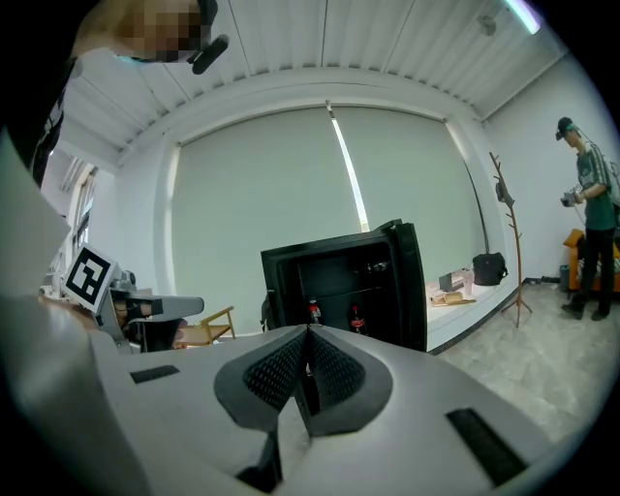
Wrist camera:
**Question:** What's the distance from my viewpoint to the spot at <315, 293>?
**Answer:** 26.2 in

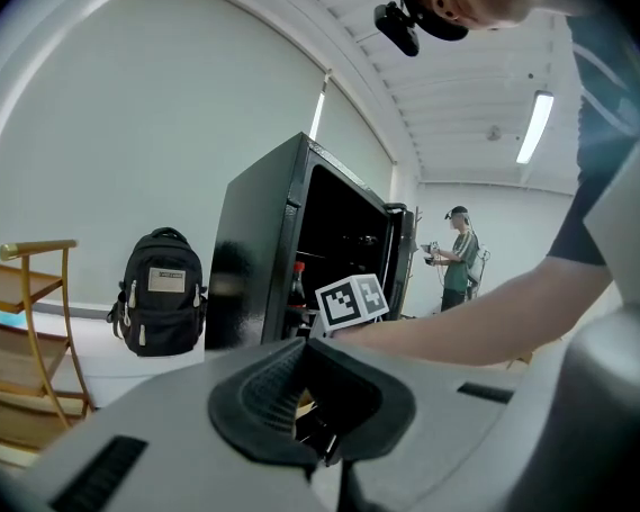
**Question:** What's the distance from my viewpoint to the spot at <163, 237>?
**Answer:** 19.8 in

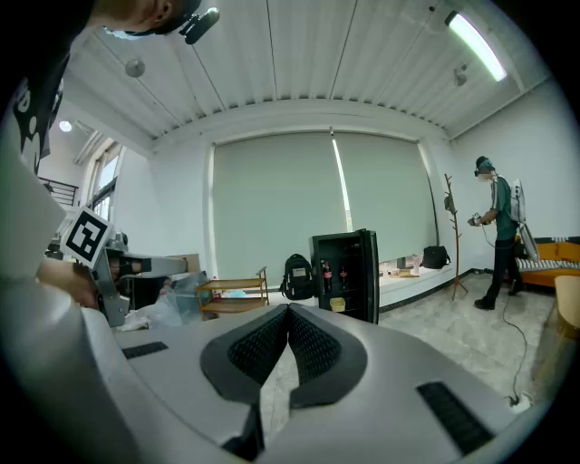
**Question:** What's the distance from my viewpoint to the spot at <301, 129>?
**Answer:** 66.0 in

